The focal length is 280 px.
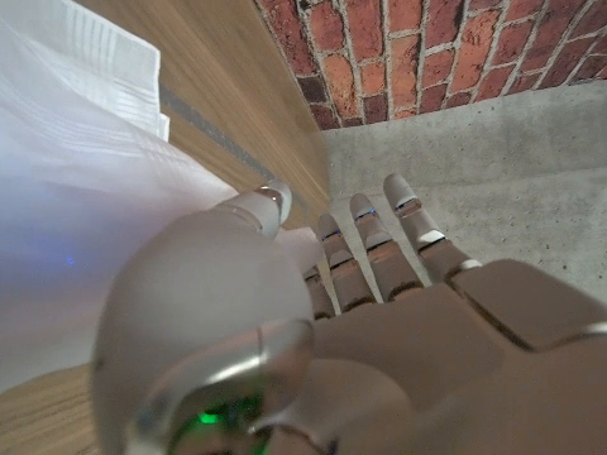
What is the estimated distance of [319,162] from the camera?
2.608 ft

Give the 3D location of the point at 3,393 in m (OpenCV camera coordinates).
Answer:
(-0.164, 0.084, 0.162)

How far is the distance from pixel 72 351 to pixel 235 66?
366mm

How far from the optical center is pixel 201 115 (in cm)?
33.6

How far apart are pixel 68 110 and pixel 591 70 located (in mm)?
964

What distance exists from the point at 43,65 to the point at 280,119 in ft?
1.284

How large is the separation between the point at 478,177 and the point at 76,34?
0.846m

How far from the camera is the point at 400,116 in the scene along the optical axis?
0.752m

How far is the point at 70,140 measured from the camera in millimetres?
189

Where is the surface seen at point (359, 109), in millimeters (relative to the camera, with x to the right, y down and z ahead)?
(149, -284, 737)

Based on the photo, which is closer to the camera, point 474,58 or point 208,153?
point 208,153

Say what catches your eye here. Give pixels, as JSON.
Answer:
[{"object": "handkerchief", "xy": [34, 190]}]

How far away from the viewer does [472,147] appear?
77.6 centimetres

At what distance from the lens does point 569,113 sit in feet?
2.334

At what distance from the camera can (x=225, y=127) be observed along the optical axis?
37.9 cm

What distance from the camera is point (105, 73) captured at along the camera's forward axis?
0.229m

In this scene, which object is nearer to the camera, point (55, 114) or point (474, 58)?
point (55, 114)

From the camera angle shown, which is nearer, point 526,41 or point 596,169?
point 526,41
